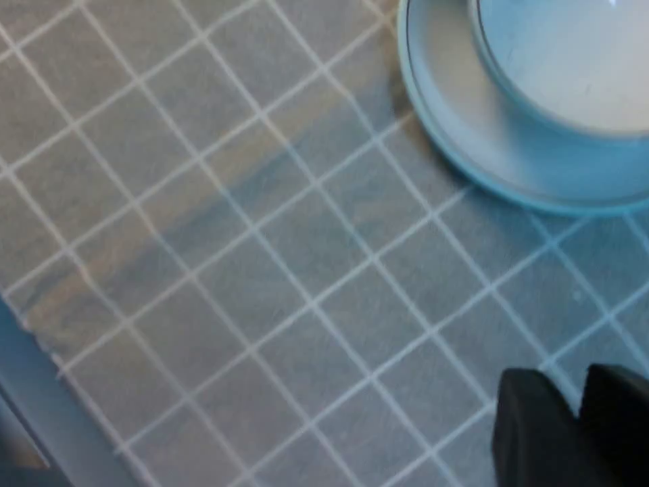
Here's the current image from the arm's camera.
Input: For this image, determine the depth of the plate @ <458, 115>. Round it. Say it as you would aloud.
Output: thirty centimetres
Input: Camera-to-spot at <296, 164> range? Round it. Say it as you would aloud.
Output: thirty-one centimetres
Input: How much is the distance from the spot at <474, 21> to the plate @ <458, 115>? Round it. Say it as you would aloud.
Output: four centimetres
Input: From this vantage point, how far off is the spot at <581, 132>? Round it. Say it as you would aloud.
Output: twenty-seven centimetres
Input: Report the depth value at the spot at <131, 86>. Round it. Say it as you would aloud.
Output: thirty-one centimetres
